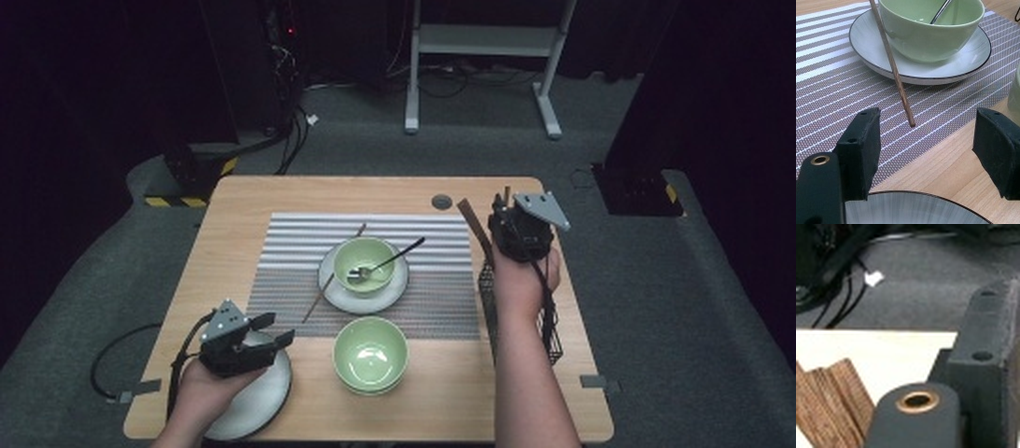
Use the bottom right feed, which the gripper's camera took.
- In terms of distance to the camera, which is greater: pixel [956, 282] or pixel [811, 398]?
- Pixel [956, 282].
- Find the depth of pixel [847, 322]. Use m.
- About 1.64 m.
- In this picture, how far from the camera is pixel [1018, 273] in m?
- About 1.72 m.
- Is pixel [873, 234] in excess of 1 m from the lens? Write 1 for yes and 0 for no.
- 1
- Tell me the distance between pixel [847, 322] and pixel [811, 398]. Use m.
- About 1.54 m.
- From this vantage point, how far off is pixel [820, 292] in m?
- About 1.71 m.
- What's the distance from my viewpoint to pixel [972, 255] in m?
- About 1.86 m.
